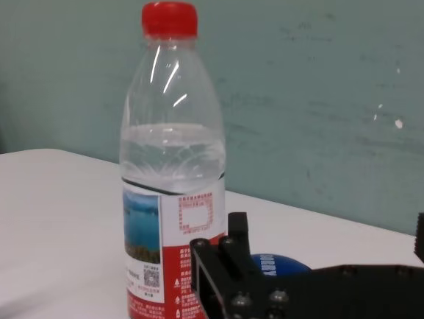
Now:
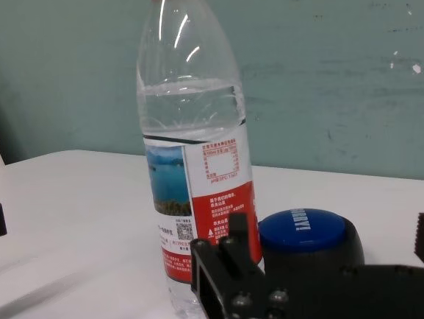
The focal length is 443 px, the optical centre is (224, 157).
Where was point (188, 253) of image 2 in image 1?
[152, 298]
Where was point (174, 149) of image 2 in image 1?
[150, 198]
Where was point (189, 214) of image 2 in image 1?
[158, 262]
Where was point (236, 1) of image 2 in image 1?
[234, 31]
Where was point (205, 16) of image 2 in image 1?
[197, 70]
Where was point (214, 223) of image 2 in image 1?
[181, 273]
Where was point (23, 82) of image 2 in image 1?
[12, 74]
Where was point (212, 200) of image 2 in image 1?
[182, 250]
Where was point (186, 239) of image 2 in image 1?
[151, 286]
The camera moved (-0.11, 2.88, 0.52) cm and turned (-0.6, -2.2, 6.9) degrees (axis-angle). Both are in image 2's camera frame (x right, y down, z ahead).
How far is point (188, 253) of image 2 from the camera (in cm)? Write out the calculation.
Match in image 1: (152, 298)
Lens distortion: small
Without the rotation = (152, 298) rotated by (0.6, 2.2, -6.9) degrees = (187, 299)
Parallax in y = 299 - 253 = 46 px
Pixels from centre = 299 - 157 = 142 px
Depth = (focal length * move down - pixels from centre * move ahead) / parallax = (443 * 2.88 - 142 * 0.52) / 46 = (1275.84 - 73.84) / 46 = 1202 / 46 = 26.1 cm
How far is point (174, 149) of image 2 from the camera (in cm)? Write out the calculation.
Match in image 1: (150, 198)
Lens distortion: small
Without the rotation = (150, 198) rotated by (0.6, 2.2, -6.9) degrees = (173, 201)
Parallax in y = 201 - 149 = 52 px
Pixels from centre = 201 - 157 = 44 px
Depth = (focal length * move down - pixels from centre * move ahead) / parallax = (443 * 2.88 - 44 * 0.52) / 52 = (1275.84 - 22.88) / 52 = 1252.96 / 52 = 24.1 cm
